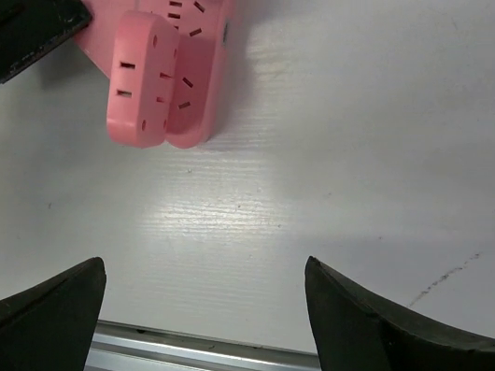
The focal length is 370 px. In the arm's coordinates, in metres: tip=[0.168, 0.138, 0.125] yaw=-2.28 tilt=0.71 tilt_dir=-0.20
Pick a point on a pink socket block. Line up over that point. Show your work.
Pink socket block: at (147, 42)
Spot straight below the gripper: (276, 206)
Error right in the image ≈ -0.043 m
Error up in the image ≈ 0.093 m
Image right, in the arm's axes = (cos(yaw), sin(yaw)) = (cos(-2.28), sin(-2.28)) = (-0.651, -0.759)
Image up, in the arm's axes = (-sin(yaw), cos(yaw)) = (0.759, -0.651)
Move = error right × image right + error up × image up = -0.043 × (-0.651, -0.759) + 0.093 × (0.759, -0.651) = (0.099, -0.028) m
New position = tip + move = (0.168, 0.138) + (0.099, -0.028) = (0.267, 0.110) m
Distance to move = √(0.099² + (-0.028)²) = 0.103 m
Lined up to begin with (within 0.02 m)? 0.103 ≥ 0.02, so no
